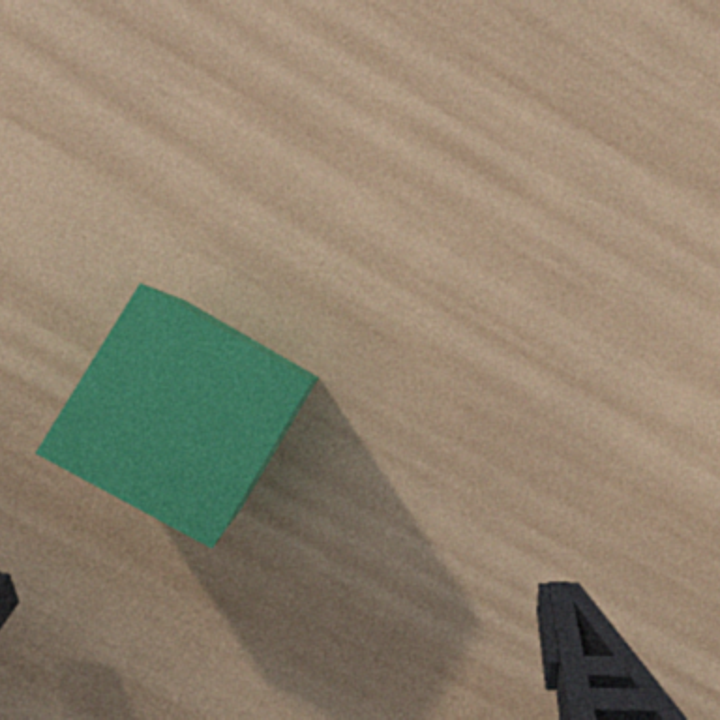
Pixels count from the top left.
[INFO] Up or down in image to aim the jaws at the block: Up.
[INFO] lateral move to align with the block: 0.5 inches left.
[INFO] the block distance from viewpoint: 4.3 inches.
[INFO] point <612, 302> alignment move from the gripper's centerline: 2.4 inches right and 1.3 inches up.
